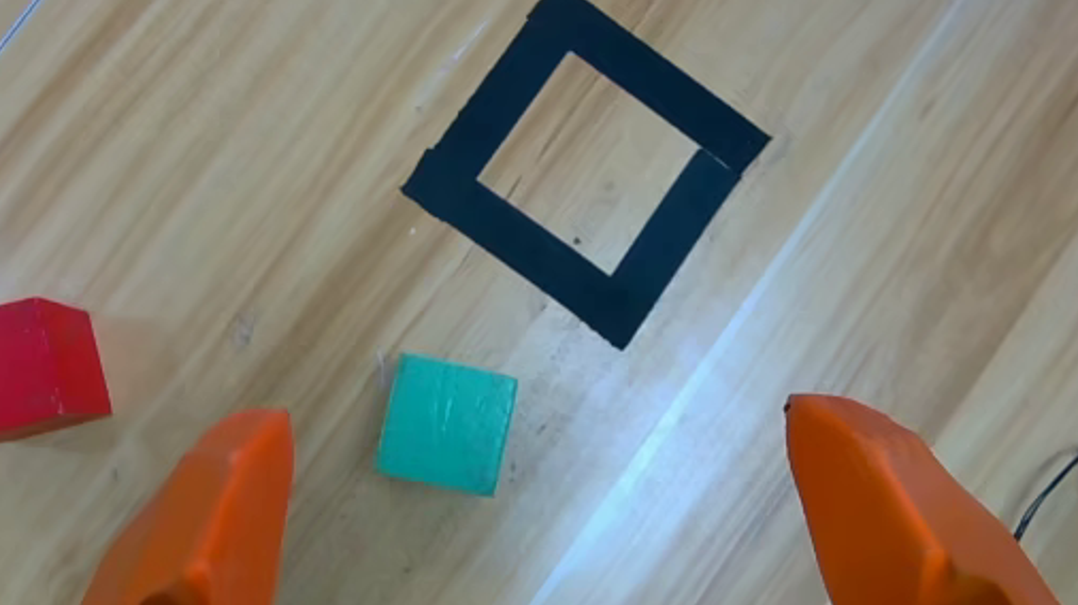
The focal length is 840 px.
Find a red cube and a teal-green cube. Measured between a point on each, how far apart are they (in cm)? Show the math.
Red cube: pixel (11, 369), depth ≈ 26.7 cm
Teal-green cube: pixel (446, 422), depth ≈ 27.1 cm
Offset in the image plane ≈ 14.1 cm
Depth offset = 27.1 - 26.7 = 0.4 cm
Distance = sqrt(offset in the image plane^2 + depth offset^2) = sqrt(14.1^2 + 0.4^2) = 14.1 cm
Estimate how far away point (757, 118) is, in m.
0.32
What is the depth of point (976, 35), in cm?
32.6
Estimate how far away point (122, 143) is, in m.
0.31
